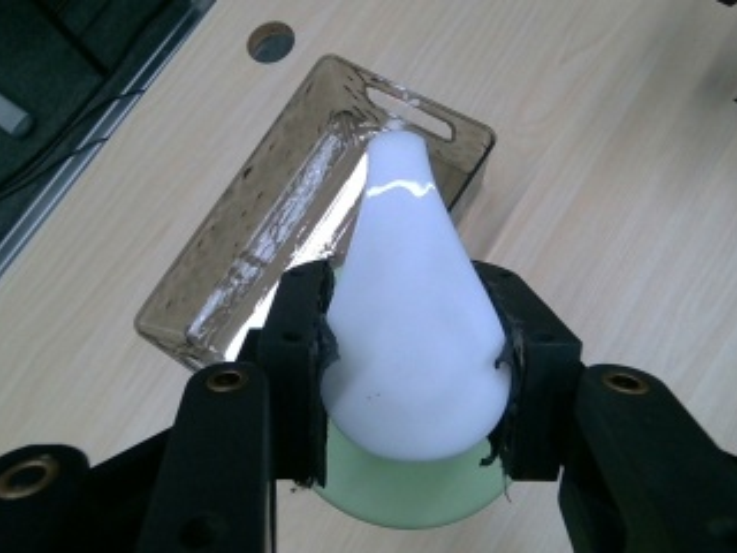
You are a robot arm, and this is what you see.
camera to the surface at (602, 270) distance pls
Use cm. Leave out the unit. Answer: 41
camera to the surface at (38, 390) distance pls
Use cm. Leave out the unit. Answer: 44
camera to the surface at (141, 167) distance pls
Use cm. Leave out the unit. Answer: 48
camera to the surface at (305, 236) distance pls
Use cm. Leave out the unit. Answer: 44
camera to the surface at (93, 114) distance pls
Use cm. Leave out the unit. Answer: 131
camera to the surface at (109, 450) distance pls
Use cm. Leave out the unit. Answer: 41
